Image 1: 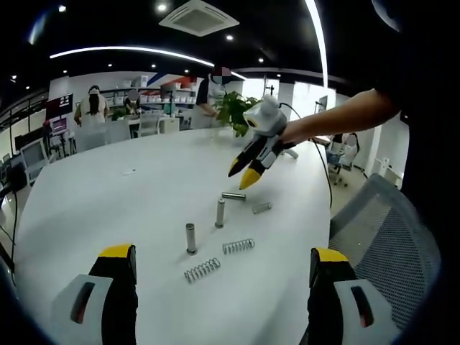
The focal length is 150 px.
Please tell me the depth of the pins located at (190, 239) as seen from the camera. I'd say 8 inches.
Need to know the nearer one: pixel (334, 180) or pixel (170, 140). Looks like pixel (170, 140).
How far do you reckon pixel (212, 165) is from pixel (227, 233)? approx 13 inches
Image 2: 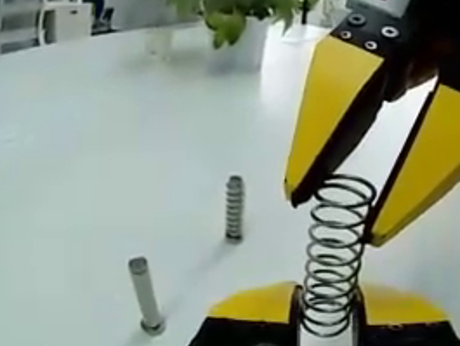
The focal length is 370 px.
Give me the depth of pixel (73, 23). Pixel (73, 23) sits about 109 inches away.
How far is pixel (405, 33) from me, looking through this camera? The camera is 4 inches from pixel (405, 33).
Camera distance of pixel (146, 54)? 38 inches, roughly.
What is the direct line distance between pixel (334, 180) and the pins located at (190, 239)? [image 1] approx 139 inches
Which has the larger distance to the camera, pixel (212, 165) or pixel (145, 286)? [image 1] I'd go with pixel (212, 165).
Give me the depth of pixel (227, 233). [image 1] Roughly 10 inches from the viewpoint.
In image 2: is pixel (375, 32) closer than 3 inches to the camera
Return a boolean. false
